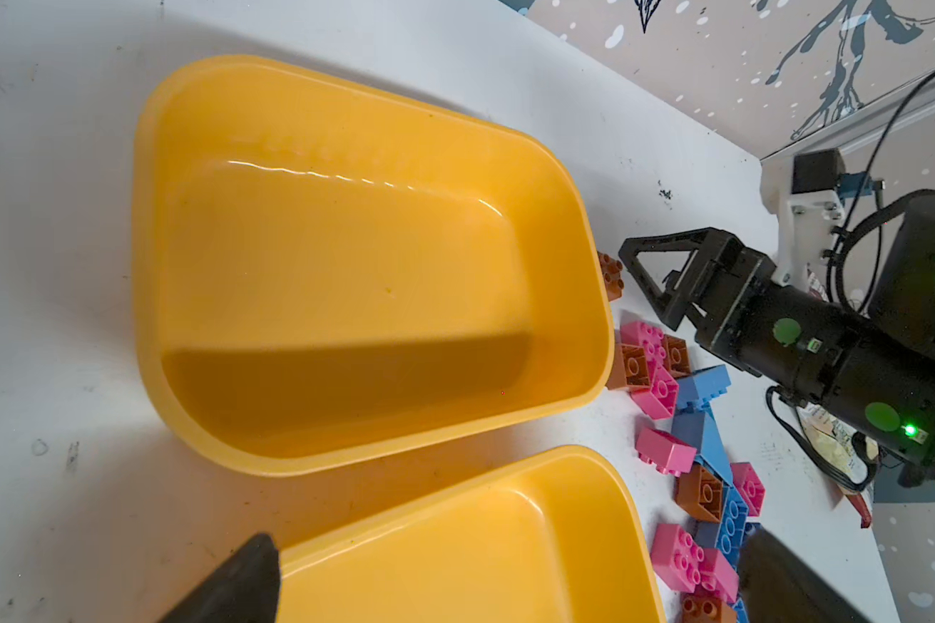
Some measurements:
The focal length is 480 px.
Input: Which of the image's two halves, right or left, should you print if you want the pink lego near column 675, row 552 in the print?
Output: right
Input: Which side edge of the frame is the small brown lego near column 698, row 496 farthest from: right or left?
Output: left
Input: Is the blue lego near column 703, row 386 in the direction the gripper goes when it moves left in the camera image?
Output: no
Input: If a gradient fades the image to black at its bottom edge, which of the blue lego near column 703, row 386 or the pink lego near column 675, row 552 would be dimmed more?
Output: the pink lego
